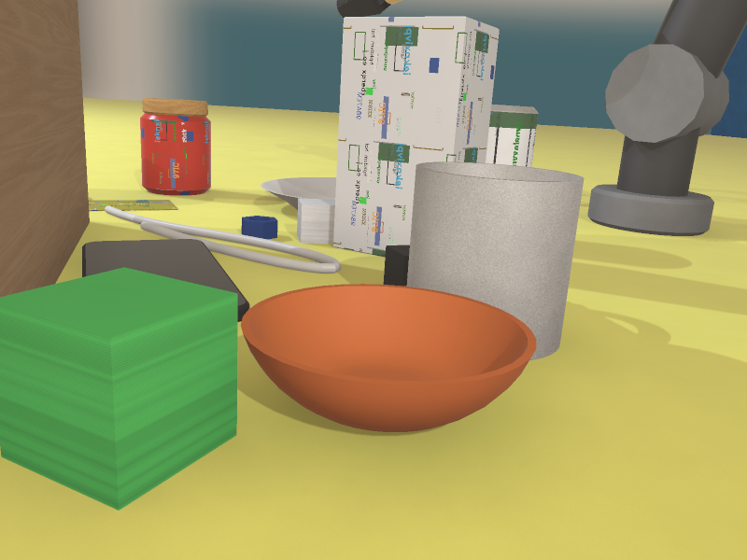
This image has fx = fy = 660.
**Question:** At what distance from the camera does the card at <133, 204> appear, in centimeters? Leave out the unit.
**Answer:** 60.8

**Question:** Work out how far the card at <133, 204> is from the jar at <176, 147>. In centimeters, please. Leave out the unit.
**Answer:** 8.7

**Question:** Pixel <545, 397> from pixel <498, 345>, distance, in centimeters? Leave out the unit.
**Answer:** 2.9

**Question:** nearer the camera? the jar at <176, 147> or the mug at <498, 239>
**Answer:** mug

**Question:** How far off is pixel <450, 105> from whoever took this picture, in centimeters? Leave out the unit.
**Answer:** 42.3

